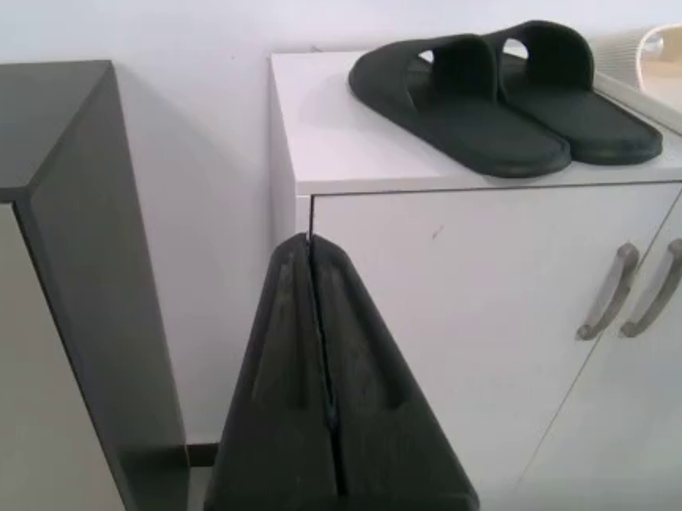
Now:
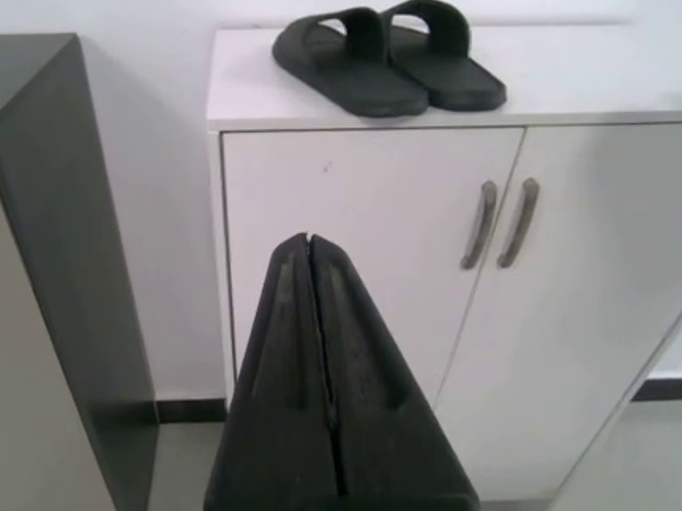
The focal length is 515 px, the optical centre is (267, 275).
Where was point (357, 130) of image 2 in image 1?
[479, 190]
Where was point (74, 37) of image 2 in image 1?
[109, 65]
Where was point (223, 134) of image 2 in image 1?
[315, 198]
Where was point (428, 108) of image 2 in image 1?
[570, 163]
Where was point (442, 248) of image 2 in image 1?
[559, 317]
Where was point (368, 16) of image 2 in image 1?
[476, 46]
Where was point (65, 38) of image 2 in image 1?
[99, 69]
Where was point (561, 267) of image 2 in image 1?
out of view
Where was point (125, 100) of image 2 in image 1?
[164, 133]
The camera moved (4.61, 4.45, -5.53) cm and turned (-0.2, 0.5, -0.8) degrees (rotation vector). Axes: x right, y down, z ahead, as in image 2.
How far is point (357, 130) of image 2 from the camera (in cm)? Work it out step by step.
In image 1: (479, 190)
Lens distortion: small
Without the rotation = (479, 190) rotated by (0.2, -0.5, 0.8) degrees = (475, 191)
Parallax in x = 475 − 357 = 118 px
Pixels from centre = 475 − 267 = 208 px
Depth = (focal length × move right − pixels from centre × move ahead) / parallax = (515 × 4.61 − 208 × (-5.53)) / 118 = (2374.15 − (-1150.24)) / 118 = 3524.39 / 118 = 29.9 cm
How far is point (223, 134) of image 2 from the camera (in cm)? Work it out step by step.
In image 1: (315, 198)
Lens distortion: small
Without the rotation = (315, 198) rotated by (0.2, -0.5, 0.8) degrees = (312, 197)
Parallax in x = 312 − 223 = 89 px
Pixels from centre = 312 − 267 = 45 px
Depth = (focal length × move right − pixels from centre × move ahead) / parallax = (515 × 4.61 − 45 × (-5.53)) / 89 = (2374.15 − (-248.85)) / 89 = 2623 / 89 = 29.5 cm
